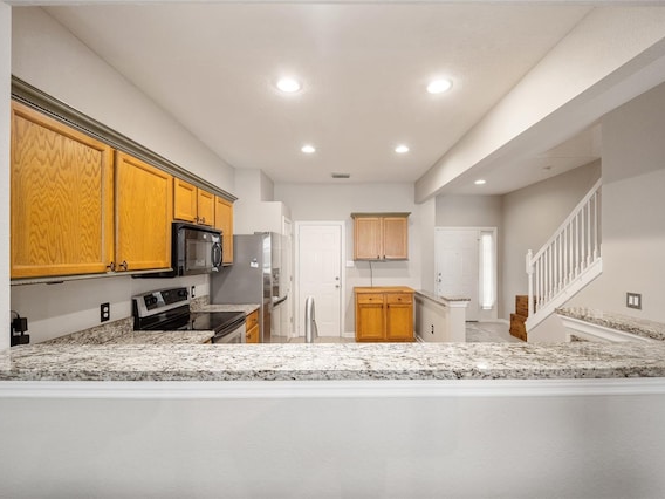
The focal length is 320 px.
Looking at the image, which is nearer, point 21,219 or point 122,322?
point 21,219

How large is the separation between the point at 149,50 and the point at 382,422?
92.4 inches

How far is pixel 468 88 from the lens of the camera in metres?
2.31

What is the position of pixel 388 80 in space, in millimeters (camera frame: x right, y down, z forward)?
(393, -1186, 2212)

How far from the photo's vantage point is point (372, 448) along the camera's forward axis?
96cm

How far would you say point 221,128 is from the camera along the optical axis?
10.3ft

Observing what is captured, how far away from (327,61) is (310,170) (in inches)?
107

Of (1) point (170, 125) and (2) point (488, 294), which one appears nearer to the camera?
(1) point (170, 125)

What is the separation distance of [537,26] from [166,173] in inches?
102

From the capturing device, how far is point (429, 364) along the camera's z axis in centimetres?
94

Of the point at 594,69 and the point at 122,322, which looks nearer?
the point at 594,69

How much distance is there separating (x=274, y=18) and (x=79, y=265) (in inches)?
63.0

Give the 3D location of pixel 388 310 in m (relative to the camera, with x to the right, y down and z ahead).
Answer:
(0.90, 0.99, 5.07)

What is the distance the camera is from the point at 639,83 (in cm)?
203

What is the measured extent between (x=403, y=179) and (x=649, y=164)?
330 centimetres

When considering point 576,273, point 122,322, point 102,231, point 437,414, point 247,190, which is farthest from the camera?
point 247,190

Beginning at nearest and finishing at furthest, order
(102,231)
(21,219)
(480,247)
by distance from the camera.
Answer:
1. (21,219)
2. (102,231)
3. (480,247)

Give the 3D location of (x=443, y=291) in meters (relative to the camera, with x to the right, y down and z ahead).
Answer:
(2.35, 0.88, 6.65)

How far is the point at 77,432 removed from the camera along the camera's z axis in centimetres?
98

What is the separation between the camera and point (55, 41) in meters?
1.71

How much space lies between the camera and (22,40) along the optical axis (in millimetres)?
1534

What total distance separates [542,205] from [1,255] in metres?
6.41

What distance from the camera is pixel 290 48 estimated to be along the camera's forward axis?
1.89 metres
